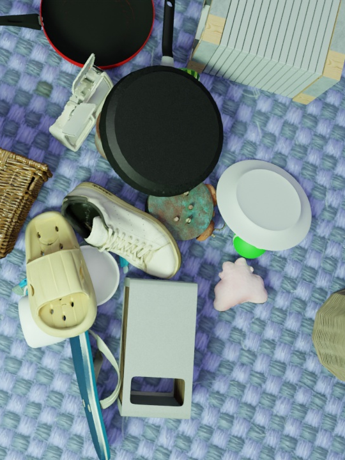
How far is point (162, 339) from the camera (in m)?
0.972
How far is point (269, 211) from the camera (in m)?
1.065
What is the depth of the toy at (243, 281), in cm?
107.9
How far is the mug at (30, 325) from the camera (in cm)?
103.3
